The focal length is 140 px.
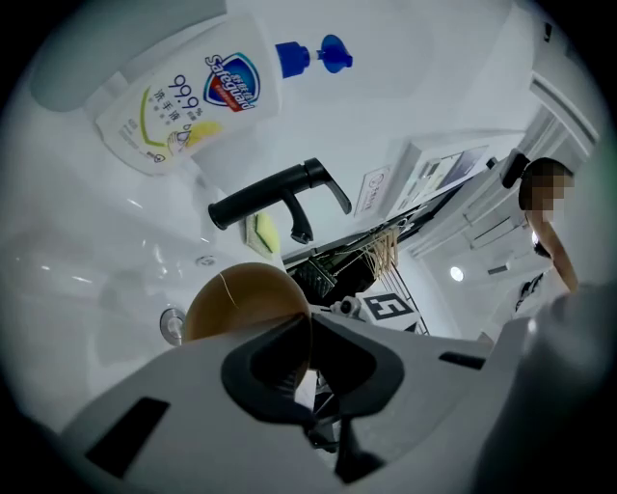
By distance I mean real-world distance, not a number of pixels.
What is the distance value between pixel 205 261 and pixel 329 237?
576mm

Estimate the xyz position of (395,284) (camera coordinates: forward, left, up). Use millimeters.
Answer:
(4558, -3074, -1392)

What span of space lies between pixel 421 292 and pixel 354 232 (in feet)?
15.796

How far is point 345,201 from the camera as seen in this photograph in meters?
0.178

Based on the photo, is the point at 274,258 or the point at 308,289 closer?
the point at 274,258

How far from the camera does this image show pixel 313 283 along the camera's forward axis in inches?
26.83

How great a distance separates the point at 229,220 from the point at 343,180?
340 millimetres

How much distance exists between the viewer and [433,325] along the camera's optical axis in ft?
10.582

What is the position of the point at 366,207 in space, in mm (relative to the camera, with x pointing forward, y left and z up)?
(625, -267, 167)

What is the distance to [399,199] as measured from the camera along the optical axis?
22.26 inches

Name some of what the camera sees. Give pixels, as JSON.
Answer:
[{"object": "drain", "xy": [172, 325]}, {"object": "bowl", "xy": [246, 304]}]

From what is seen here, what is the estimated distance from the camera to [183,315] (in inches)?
7.35

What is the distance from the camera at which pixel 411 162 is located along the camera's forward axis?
0.397 m

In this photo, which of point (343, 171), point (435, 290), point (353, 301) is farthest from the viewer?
point (435, 290)

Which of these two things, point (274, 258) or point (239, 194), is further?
point (274, 258)

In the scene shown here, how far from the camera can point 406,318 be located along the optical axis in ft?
0.448

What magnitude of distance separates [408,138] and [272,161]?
414 mm

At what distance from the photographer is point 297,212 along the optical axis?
18.0 cm
